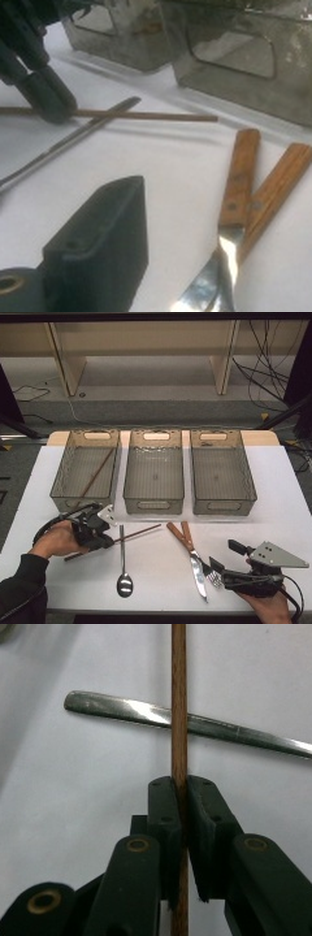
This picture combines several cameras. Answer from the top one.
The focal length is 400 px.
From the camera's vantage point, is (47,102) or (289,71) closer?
(289,71)

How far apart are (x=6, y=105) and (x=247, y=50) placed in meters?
0.24

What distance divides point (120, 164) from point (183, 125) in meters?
0.06

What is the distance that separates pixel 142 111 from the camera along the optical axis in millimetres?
335

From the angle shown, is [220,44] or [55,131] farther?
[55,131]

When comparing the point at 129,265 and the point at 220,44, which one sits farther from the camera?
the point at 220,44

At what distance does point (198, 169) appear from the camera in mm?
256

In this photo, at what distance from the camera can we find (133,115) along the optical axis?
1.043 feet

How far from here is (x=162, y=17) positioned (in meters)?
0.32

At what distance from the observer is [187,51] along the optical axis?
0.32 m

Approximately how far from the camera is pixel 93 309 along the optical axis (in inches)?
2.72

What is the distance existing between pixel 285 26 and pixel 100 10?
0.21m

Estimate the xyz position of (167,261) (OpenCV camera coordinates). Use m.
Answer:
(0.006, 0.054, 0.201)

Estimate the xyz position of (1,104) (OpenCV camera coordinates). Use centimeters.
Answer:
(-14.1, -4.8, 40.2)

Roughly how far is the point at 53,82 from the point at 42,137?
0.04 metres

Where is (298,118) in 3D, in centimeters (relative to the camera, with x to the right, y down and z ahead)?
(9.8, -2.6, 26.1)

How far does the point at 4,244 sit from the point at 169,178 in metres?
0.10

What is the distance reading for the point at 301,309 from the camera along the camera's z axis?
161mm

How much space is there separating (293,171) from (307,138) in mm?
46

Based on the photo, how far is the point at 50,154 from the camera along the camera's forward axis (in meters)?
0.31

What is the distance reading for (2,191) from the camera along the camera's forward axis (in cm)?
28.6

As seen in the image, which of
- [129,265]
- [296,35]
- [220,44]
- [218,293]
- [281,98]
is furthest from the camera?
[220,44]

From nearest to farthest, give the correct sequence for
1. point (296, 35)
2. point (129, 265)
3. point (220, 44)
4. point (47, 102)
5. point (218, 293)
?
point (129, 265)
point (218, 293)
point (296, 35)
point (220, 44)
point (47, 102)
